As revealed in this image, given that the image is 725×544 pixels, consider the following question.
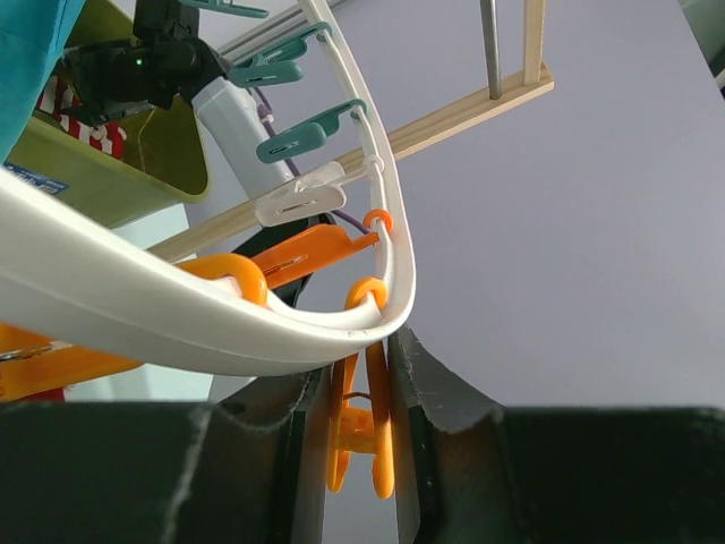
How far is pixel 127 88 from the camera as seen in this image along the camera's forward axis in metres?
0.53

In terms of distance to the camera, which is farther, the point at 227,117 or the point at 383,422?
the point at 227,117

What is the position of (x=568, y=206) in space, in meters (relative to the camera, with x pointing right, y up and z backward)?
(0.337, 0.110, -0.723)

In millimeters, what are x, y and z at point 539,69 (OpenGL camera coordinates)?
(138, 160, -343)

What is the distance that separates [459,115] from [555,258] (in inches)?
16.90

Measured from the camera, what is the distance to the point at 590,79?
0.73 m

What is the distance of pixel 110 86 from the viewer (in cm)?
53.2

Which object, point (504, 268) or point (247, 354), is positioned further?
point (504, 268)

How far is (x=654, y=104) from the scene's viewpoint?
0.70 meters

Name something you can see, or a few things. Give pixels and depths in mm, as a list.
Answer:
- orange plastic clip [363, 435]: 123 mm

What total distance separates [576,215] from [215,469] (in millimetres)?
785

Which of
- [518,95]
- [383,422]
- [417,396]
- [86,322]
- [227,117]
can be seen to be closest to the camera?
[86,322]

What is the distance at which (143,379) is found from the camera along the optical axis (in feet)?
2.00

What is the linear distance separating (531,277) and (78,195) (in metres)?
0.67

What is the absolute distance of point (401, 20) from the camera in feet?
2.74

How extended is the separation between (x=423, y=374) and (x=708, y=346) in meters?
0.77

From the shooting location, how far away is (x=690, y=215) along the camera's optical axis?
2.229ft

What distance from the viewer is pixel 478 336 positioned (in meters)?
0.75
